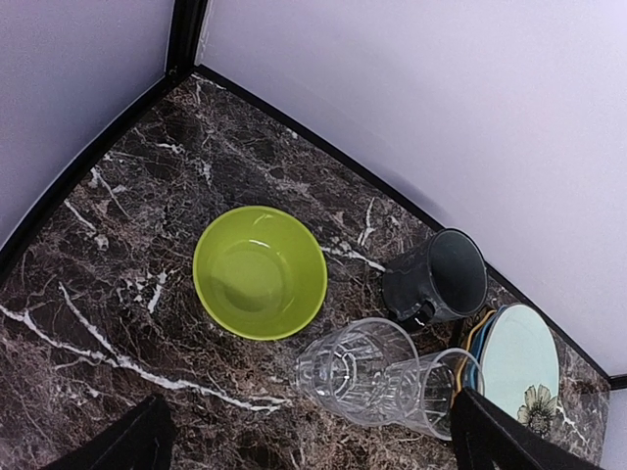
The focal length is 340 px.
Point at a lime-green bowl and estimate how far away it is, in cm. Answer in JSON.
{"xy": [260, 266], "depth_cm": 30.8}
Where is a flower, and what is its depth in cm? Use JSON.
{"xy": [539, 410], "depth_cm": 33.0}
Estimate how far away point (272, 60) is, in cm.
36.6
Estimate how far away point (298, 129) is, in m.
0.414
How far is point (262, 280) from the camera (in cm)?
30.4
